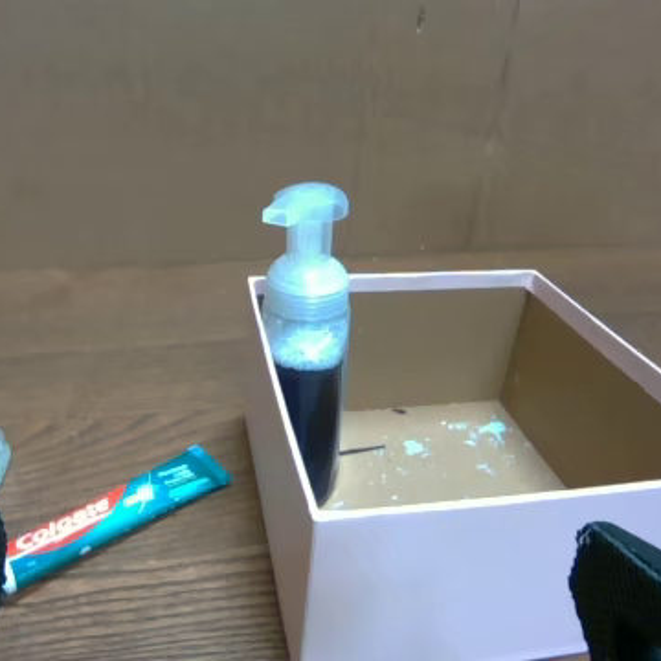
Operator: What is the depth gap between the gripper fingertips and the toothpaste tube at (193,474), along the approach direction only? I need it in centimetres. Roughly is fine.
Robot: about 20cm
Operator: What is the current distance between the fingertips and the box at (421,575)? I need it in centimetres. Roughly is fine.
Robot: about 14cm
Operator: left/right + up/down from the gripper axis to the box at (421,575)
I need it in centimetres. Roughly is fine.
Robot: 5cm right and 10cm down
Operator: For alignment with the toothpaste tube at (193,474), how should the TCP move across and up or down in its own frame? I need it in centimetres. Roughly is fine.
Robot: 5cm left and 15cm down
